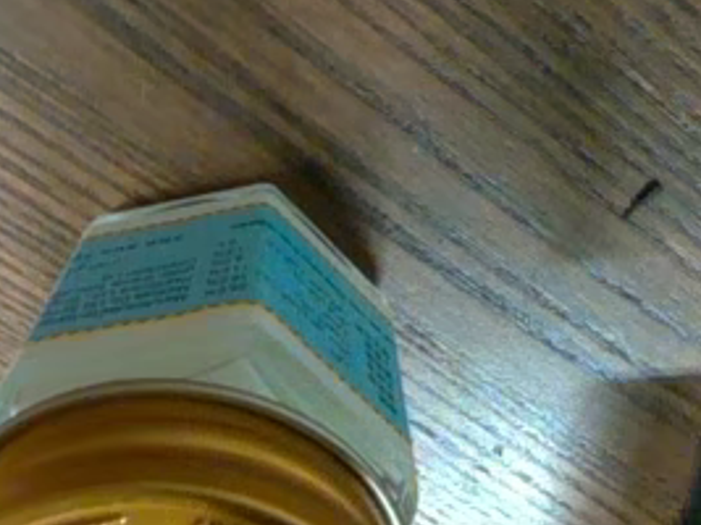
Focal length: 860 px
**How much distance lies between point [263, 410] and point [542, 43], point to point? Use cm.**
5.5 cm

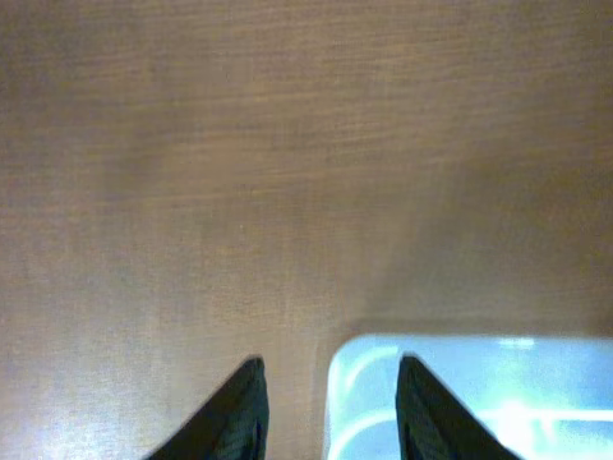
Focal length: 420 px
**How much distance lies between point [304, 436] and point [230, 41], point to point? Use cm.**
17.9 cm

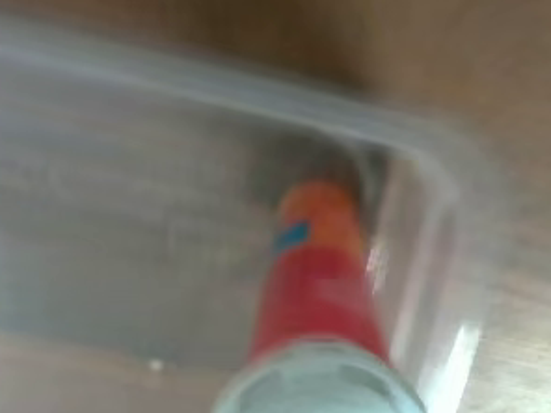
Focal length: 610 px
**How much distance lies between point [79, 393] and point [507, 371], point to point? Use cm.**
17.3 cm

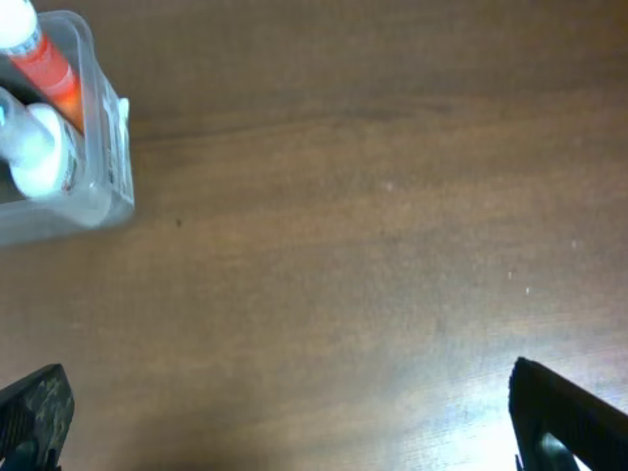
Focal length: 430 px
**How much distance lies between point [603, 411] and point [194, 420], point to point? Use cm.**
30.0 cm

